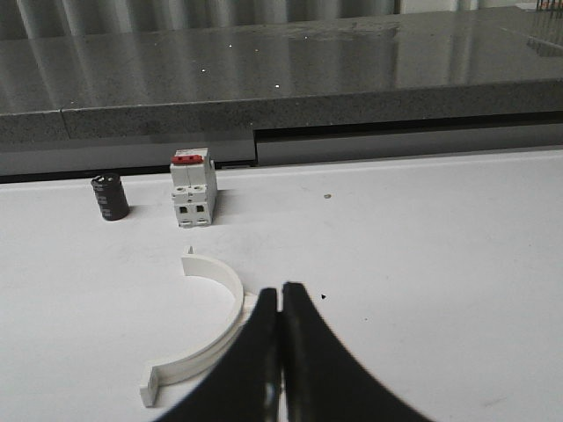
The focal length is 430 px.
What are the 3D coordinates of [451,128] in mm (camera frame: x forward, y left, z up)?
(585, -232, 97)

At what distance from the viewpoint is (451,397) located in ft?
0.915

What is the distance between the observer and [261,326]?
3.55 inches

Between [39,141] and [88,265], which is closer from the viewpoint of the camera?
[88,265]

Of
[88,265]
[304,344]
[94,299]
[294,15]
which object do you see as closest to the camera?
[304,344]

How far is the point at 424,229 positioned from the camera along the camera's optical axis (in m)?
0.440

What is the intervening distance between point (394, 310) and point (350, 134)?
0.991ft

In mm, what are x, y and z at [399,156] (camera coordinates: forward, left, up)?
(594, -166, 60)

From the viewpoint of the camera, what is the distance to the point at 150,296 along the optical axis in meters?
0.380

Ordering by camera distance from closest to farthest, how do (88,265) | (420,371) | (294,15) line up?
(420,371), (88,265), (294,15)

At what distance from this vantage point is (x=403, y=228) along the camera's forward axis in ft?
1.457

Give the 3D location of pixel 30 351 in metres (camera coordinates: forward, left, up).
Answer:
(0.335, 0.190, -0.115)

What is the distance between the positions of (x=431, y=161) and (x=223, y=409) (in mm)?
555

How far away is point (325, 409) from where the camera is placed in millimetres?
63

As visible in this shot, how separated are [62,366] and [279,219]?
0.798 feet

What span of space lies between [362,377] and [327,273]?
1.056 feet

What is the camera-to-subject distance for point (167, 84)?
60.3cm

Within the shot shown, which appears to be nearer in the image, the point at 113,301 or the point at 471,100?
the point at 113,301

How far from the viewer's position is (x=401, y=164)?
1.858ft

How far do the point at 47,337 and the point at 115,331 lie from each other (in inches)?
2.12

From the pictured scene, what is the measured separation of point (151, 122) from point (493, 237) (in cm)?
40.0

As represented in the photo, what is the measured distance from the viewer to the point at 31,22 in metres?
1.047
